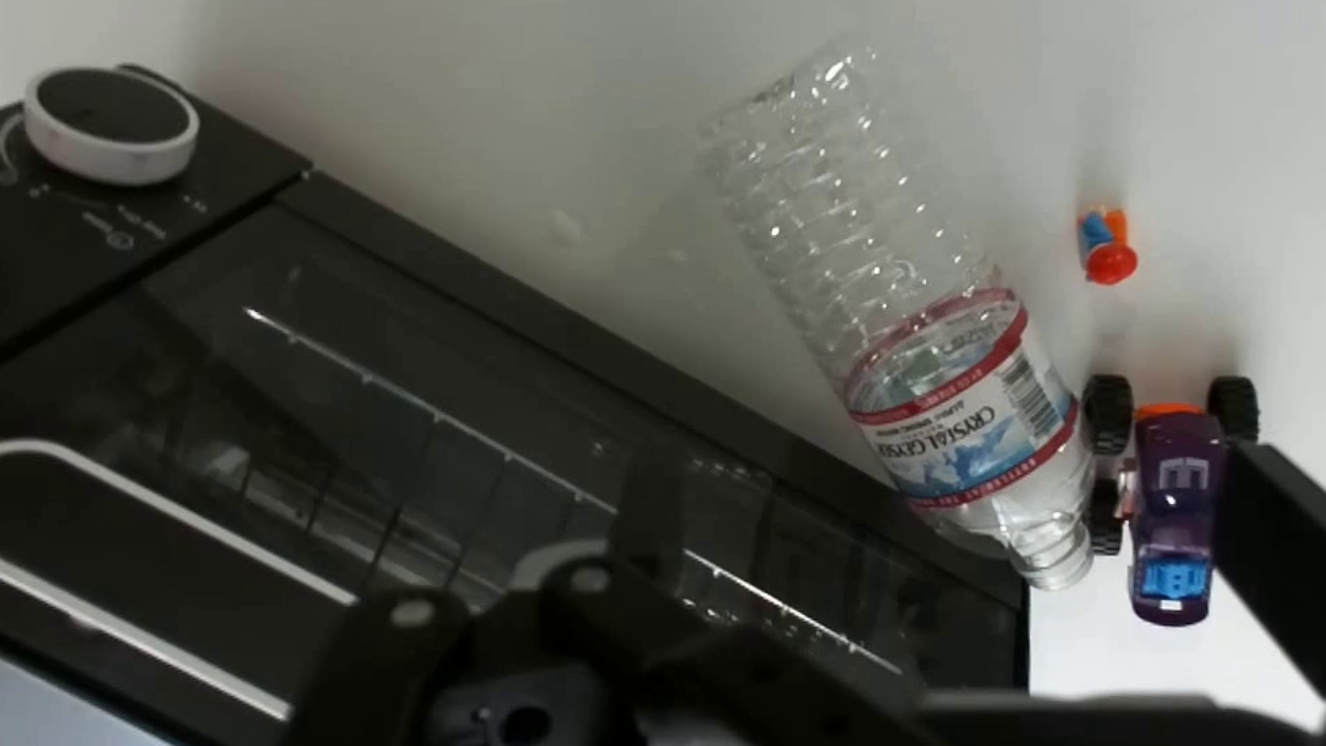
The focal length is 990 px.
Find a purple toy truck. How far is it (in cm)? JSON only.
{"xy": [1173, 507], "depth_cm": 31.4}
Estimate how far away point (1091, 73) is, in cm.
30.8
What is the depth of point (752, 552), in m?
0.307
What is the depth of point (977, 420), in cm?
30.6
